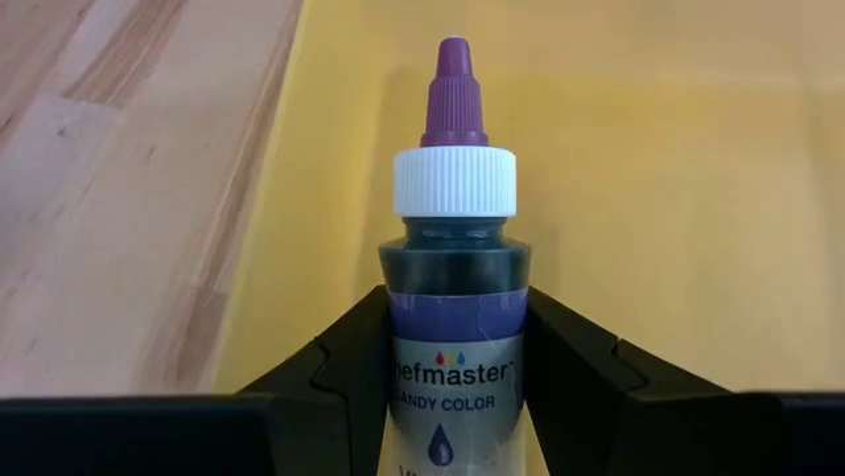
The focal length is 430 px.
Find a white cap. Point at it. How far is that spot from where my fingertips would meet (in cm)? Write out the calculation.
Where the fingertips would meet: pixel (463, 313), depth ≈ 10.9 cm
White cap: pixel (453, 179), depth ≈ 8.4 cm
Forward = object depth - fingertip depth = 8.4 - 10.9 = -2.5 cm
Right of the fingertips ≈ -0.4 cm
Down from the fingertips ≈ -3.0 cm
Total distance = sqrt(forward^2 + right^2 + down^2) = sqrt((-2.5)^2 + (-0.4)^2 + (-3.0)^2) = 3.9 cm
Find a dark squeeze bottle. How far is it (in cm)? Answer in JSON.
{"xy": [456, 266], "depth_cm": 8.1}
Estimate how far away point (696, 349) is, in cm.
13.7
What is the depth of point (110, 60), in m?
0.182
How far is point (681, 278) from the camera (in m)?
0.145
